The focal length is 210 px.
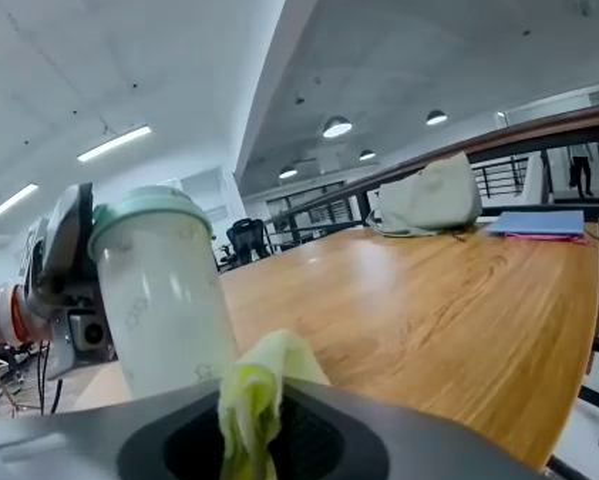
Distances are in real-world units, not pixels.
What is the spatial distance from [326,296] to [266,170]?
18.904 ft

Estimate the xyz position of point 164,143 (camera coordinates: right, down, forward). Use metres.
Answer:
(-2.427, -1.904, 3.424)

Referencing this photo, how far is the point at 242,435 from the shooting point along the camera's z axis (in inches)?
2.51

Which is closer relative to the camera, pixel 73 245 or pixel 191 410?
pixel 191 410

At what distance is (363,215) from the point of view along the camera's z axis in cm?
124.6

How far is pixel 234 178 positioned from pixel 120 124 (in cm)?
231.3

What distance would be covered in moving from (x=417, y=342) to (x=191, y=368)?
20.7cm

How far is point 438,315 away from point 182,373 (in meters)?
0.263

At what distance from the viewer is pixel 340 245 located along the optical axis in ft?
2.585

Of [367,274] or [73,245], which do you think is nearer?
[73,245]

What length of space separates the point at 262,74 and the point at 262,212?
419.3cm

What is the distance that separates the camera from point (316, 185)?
6.067 meters

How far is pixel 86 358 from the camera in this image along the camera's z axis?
10.0 centimetres

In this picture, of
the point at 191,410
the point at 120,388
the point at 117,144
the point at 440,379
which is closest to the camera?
the point at 191,410

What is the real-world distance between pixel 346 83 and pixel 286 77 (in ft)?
4.349

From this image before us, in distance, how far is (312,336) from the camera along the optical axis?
256 mm

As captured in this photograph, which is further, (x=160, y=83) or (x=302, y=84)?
(x=302, y=84)

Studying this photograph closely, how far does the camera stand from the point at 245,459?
0.202 feet

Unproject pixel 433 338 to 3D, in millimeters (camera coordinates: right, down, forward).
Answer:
(138, 93, 192)

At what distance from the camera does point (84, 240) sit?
90 mm

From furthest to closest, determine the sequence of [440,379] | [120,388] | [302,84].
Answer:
[302,84], [120,388], [440,379]

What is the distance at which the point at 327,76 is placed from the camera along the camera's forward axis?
358.5cm

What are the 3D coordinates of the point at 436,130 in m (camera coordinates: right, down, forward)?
(3.271, -2.622, 4.672)
